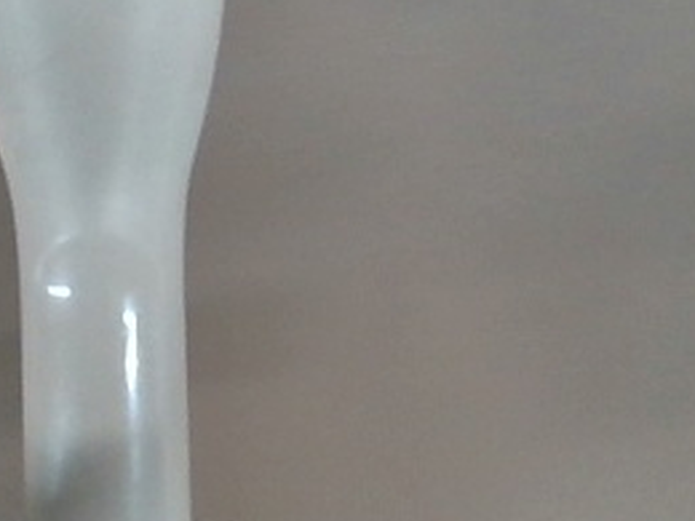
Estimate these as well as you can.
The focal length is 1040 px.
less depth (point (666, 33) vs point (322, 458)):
point (666, 33)
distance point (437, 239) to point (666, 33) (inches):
3.0
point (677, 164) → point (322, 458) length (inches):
5.1
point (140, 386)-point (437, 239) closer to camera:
point (140, 386)
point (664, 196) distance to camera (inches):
11.5
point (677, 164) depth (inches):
11.4
